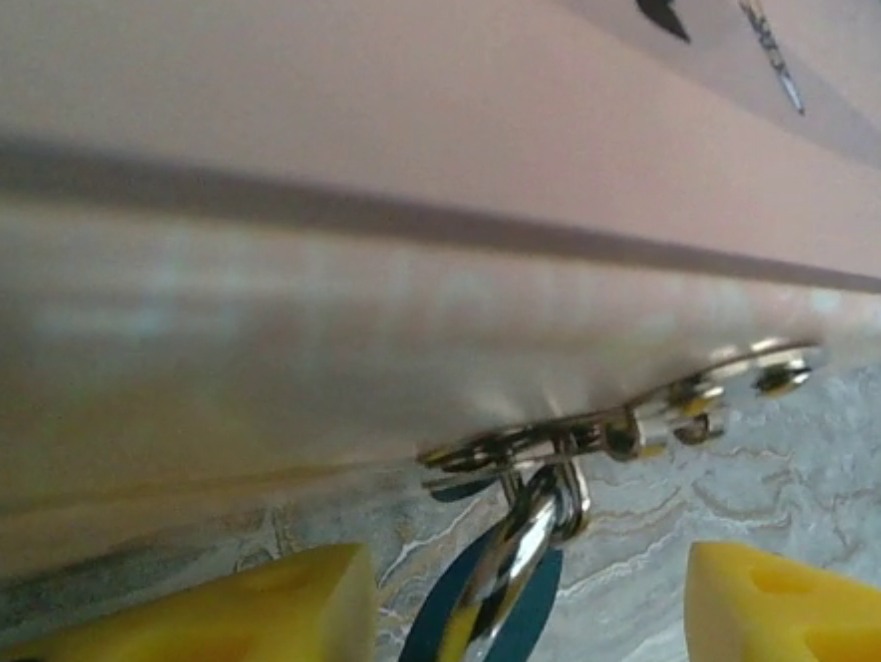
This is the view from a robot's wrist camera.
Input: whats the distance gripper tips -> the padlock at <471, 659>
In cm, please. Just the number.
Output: 1
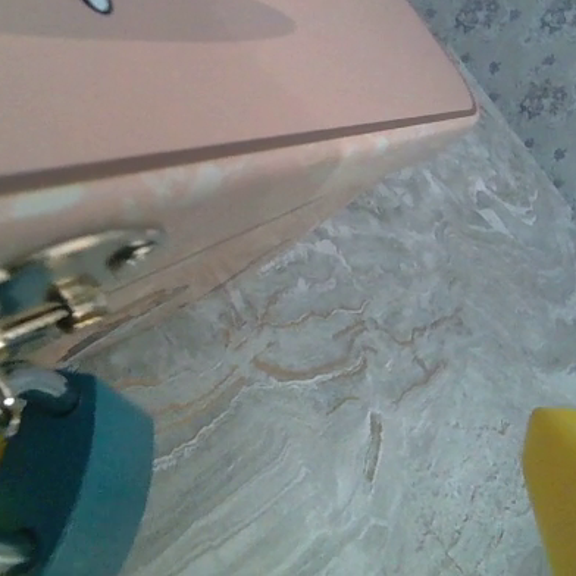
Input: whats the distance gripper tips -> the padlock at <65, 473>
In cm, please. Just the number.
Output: 4
